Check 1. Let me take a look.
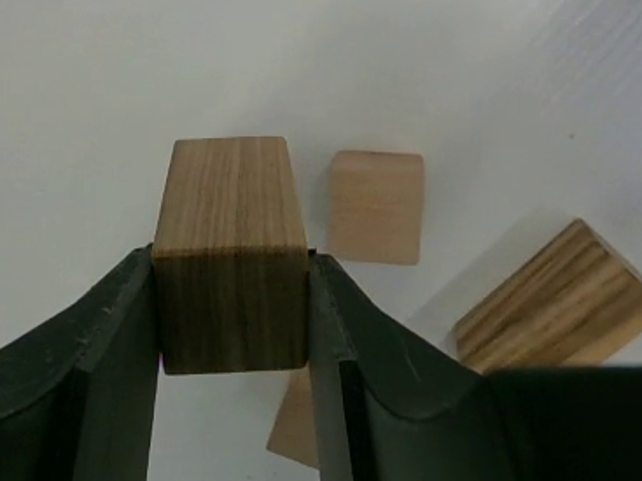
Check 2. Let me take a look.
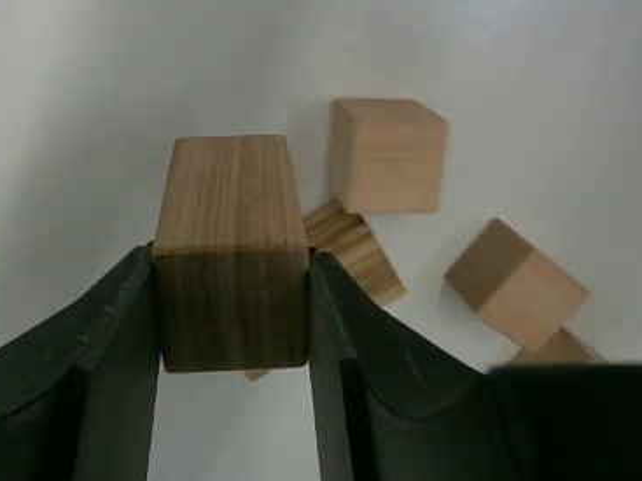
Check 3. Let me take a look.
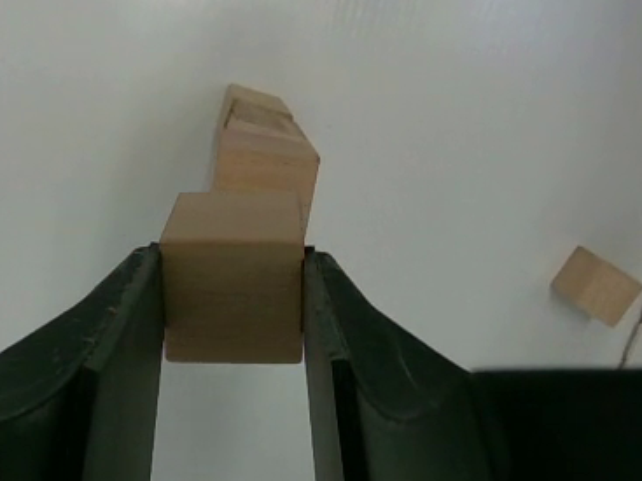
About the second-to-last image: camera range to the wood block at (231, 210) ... 14.4cm
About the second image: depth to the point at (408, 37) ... 22.1cm
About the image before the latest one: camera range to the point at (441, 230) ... 25.3cm
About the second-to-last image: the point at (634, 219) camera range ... 26.7cm
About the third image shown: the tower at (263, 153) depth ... 19.8cm
